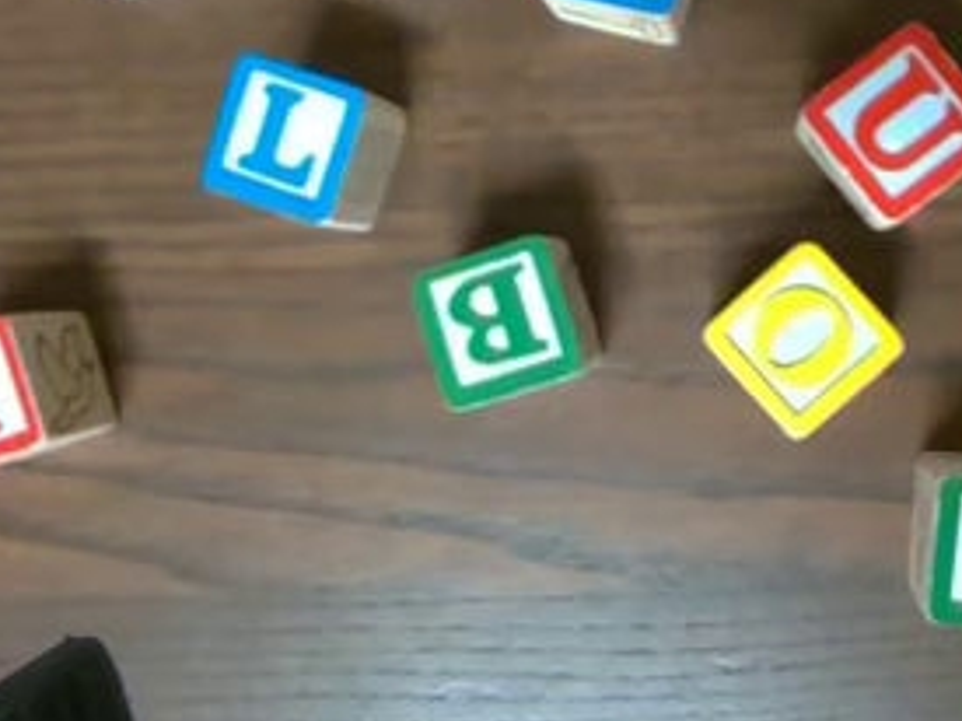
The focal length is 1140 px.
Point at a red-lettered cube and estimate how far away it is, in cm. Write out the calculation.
Pixel: (897, 127)
Edge pixels: (854, 71), (944, 186)
Size in pixels = sqrt((944 - 854)^2 + (186 - 71)^2) = 146 px
Real size: about 2.9 cm
Depth = focal length * real size / size in pixels = 1140 * 2.9 / 146 = 22.6 cm
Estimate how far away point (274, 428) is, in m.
0.27
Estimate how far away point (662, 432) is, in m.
0.26
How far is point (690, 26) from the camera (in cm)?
26.1
